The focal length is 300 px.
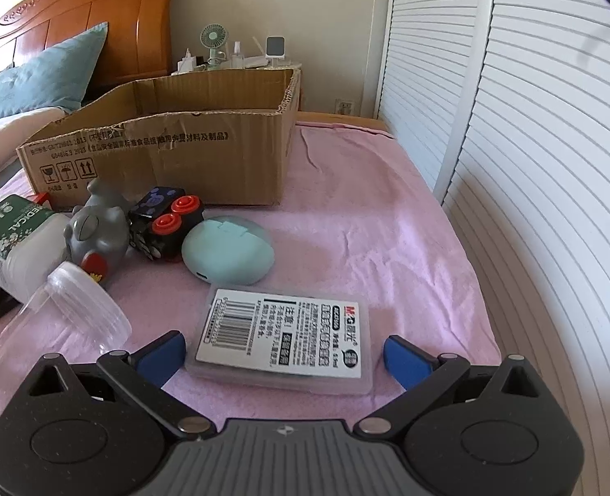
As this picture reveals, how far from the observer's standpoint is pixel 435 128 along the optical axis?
68.4 centimetres

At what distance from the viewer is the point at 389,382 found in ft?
0.44

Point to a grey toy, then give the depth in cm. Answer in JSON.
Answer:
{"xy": [98, 234], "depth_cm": 14.3}

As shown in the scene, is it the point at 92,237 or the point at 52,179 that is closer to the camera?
the point at 92,237

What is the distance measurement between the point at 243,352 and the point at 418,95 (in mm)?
881

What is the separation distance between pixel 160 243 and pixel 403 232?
16.9 cm

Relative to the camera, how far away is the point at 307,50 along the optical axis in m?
1.07

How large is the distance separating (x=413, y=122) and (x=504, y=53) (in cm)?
50.9

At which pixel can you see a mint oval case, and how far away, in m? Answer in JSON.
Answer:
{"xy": [228, 250], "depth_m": 0.169}

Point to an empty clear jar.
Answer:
[61, 324]

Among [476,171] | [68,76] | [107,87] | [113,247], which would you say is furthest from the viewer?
[107,87]

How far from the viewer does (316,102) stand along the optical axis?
122.6 centimetres

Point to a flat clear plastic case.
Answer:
(283, 345)

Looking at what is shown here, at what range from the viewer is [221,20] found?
3.109ft

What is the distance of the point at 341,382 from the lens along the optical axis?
129 millimetres

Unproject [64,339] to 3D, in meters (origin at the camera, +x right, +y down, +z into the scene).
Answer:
(-0.141, 0.052, 0.134)

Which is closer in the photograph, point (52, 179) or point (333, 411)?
point (333, 411)

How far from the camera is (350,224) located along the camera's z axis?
0.745 ft

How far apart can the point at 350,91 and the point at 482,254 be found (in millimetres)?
1015

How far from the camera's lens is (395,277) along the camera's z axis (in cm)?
18.8

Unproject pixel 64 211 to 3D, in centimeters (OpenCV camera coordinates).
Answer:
(-22.7, -3.9, 22.6)
